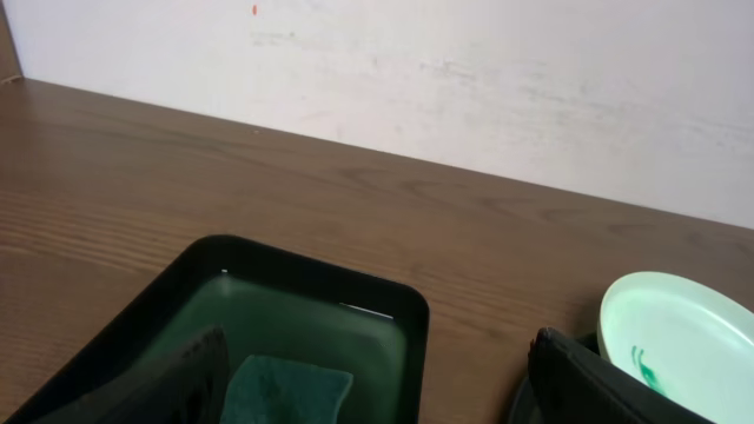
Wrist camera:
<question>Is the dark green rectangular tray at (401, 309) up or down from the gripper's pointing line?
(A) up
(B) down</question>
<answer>B</answer>
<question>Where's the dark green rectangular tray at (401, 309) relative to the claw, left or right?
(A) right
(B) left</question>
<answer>A</answer>
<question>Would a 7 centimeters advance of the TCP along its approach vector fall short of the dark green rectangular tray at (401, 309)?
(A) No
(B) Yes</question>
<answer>B</answer>
